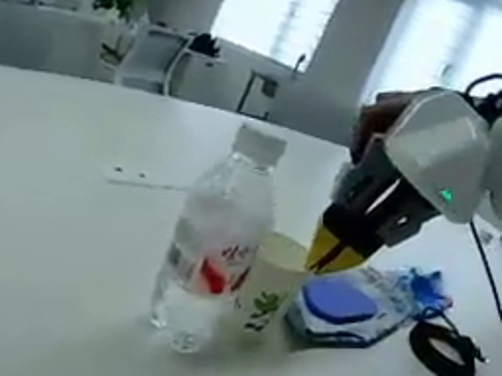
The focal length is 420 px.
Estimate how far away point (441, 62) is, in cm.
246.1
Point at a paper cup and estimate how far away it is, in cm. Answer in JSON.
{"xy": [280, 268], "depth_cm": 32.3}
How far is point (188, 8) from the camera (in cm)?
464.7
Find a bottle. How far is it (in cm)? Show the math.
Position in the image: (227, 215)
Edges: (179, 220), (253, 257)
Span in the image = sqrt((253 - 179)**2 + (257 - 220)**2) = 83 px
Actual span ~ 5.6 cm
Depth = focal length * actual span / span in the image = 420 * 5.6 / 83 = 28.3 cm
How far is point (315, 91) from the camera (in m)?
3.230
